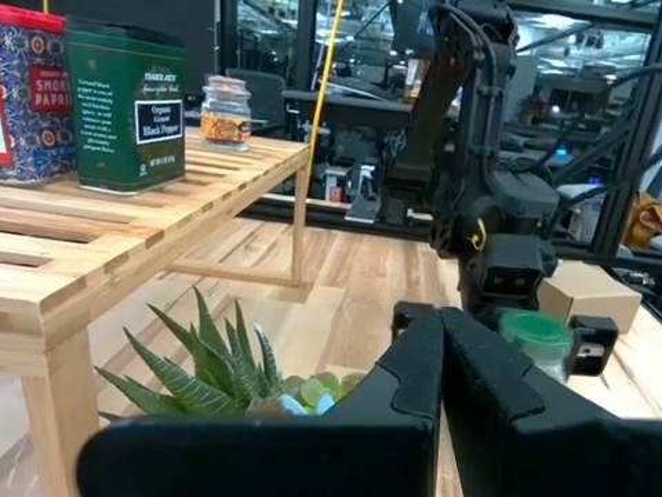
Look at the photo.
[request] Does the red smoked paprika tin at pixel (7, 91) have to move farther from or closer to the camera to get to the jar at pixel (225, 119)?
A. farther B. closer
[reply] A.
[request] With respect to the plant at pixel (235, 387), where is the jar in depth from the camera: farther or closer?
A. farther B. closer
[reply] A.
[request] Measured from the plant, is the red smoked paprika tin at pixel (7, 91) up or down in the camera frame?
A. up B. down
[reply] A.
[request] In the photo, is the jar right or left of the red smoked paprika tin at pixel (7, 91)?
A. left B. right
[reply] B.
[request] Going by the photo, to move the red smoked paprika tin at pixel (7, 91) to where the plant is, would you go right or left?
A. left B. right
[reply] B.
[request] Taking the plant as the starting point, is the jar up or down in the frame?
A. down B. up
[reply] B.
